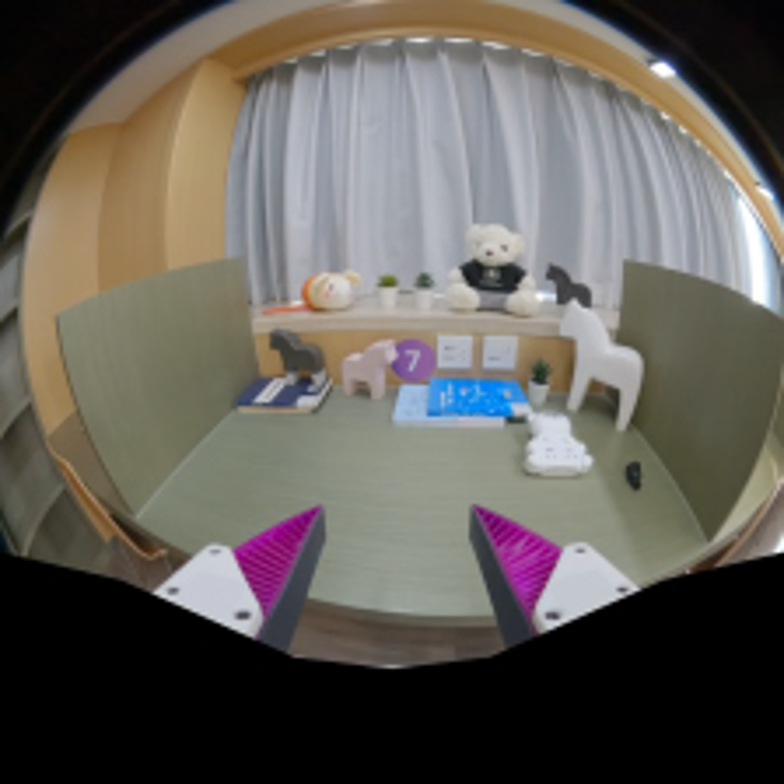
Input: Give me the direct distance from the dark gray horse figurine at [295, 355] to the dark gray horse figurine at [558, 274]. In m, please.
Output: 0.74
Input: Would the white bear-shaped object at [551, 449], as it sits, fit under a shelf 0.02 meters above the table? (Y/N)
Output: N
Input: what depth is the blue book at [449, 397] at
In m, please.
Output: 0.71
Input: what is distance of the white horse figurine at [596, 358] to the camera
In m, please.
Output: 0.58
